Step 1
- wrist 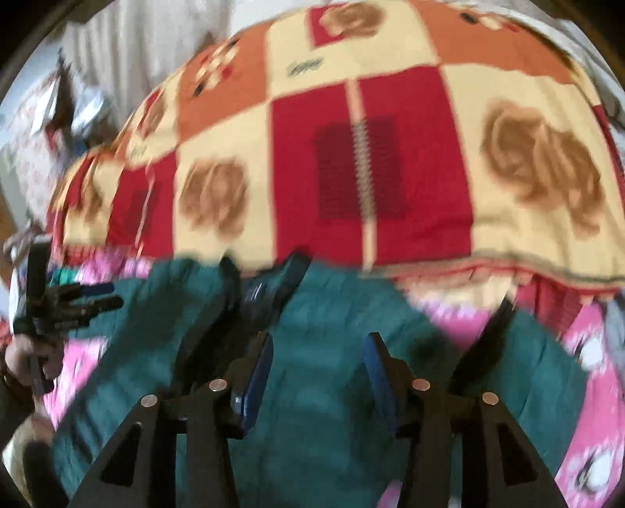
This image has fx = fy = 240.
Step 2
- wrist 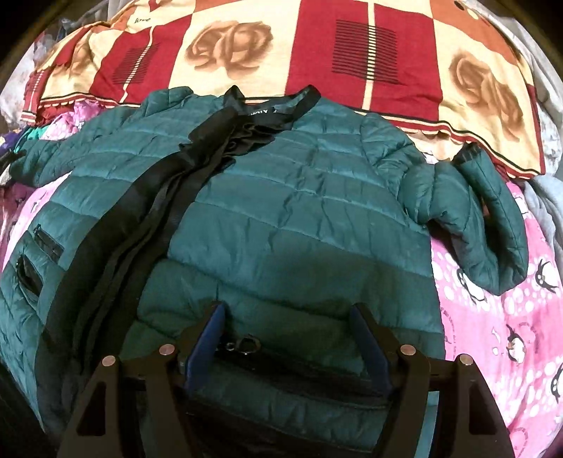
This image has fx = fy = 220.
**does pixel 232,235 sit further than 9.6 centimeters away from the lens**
yes

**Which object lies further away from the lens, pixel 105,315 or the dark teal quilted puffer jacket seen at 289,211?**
the dark teal quilted puffer jacket seen at 289,211

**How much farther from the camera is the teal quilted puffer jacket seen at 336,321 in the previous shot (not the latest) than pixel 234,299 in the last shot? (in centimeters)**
16.5 centimeters

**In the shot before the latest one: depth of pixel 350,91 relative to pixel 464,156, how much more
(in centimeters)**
about 3.6 centimeters

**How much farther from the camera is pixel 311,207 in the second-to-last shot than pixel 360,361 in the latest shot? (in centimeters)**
22.0 centimeters

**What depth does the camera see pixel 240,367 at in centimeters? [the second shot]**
about 9.5 centimeters

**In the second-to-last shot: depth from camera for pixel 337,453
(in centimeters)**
about 16.5 centimeters

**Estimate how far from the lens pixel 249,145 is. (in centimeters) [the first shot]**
about 33.9 centimeters

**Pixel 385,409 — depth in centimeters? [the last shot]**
about 8.7 centimeters

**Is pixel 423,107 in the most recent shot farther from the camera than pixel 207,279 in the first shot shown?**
no

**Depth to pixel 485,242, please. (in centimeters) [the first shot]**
about 23.3 centimeters

